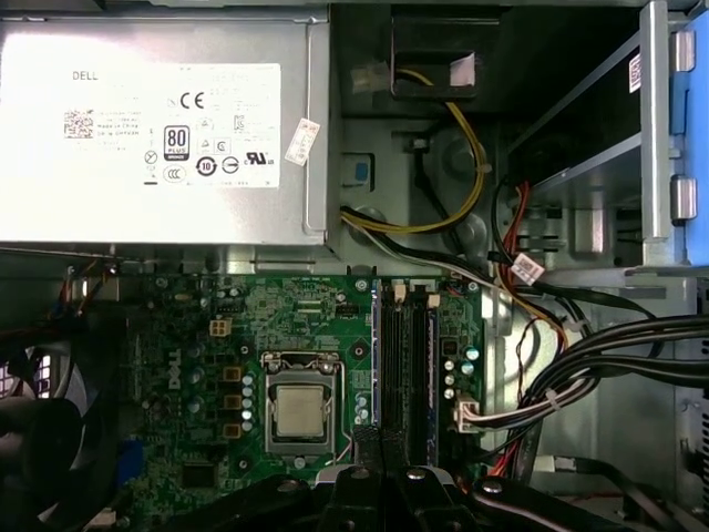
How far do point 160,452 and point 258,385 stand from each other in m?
0.079

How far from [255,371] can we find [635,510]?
0.253 m

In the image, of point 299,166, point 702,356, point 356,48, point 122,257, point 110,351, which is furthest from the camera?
point 702,356

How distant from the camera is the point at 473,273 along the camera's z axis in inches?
10.90

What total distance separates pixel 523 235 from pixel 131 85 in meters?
0.240

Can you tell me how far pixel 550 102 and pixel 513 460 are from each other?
0.197 meters

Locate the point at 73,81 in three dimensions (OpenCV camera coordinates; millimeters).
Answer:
(-96, -65, 149)

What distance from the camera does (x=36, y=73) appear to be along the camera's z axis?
0.149m

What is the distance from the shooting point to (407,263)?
0.294 metres

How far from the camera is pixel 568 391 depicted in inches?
8.57

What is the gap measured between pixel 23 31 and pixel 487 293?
26.8cm

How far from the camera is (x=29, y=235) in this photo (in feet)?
0.491

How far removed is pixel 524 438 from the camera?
23.0cm

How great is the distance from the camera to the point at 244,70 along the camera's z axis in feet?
0.485

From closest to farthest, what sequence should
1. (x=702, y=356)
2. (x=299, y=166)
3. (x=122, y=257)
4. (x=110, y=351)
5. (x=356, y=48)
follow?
1. (x=299, y=166)
2. (x=356, y=48)
3. (x=110, y=351)
4. (x=122, y=257)
5. (x=702, y=356)

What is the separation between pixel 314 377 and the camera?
282 millimetres

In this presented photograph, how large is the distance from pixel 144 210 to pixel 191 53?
55 millimetres

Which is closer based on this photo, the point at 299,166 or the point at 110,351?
the point at 299,166

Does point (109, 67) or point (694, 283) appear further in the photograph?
point (694, 283)

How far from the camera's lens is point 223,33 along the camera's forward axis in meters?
0.148

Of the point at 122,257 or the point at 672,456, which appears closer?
the point at 122,257

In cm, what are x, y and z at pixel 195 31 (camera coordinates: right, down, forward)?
(-5.3, -8.1, 14.8)

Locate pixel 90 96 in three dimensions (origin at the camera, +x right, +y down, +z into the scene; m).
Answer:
(-0.090, -0.059, 0.149)
